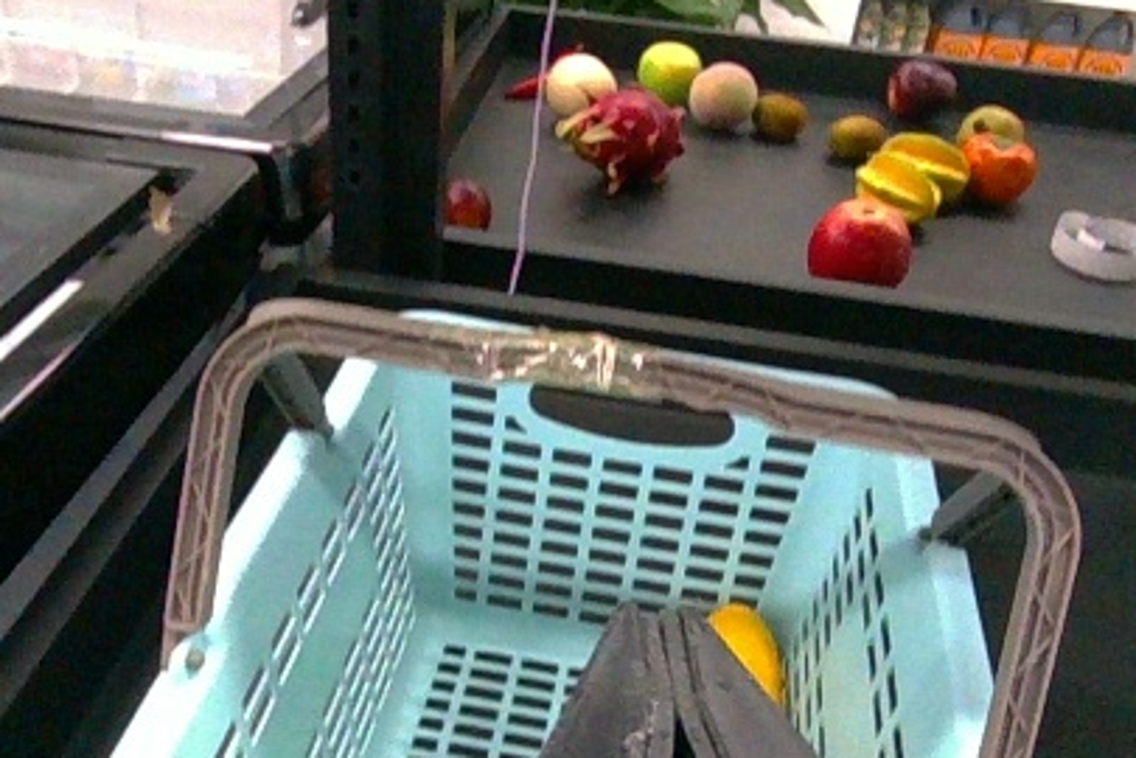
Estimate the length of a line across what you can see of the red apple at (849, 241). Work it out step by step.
Real size ≈ 9.6 cm
Edges: (809, 241), (910, 241)
Apparent size = 910 − 809 = 101 px
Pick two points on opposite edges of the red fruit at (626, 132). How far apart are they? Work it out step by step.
Real size ≈ 11.2 cm
Edges: (597, 99), (663, 175)
Apparent size = √((663 − 597)² + (175 − 99)²) = 101 px
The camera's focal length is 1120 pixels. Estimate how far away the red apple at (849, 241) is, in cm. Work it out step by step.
Depth = focal length × real size / apparent size = 1120 × 9.6 / 101 = 106.5 cm
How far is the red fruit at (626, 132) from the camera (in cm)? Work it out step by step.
Depth = focal length × real size / apparent size = 1120 × 11.2 / 101 = 124.2 cm
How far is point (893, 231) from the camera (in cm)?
108.2
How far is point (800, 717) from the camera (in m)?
0.573
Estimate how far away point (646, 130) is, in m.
1.232
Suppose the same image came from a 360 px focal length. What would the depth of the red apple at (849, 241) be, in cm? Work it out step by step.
Depth = focal length × real size / apparent size = 360 × 9.6 / 101 = 34.2 cm
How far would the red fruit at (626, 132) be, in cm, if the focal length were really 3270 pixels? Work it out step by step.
Depth = focal length × real size / apparent size = 3270 × 11.2 / 101 = 362.6 cm
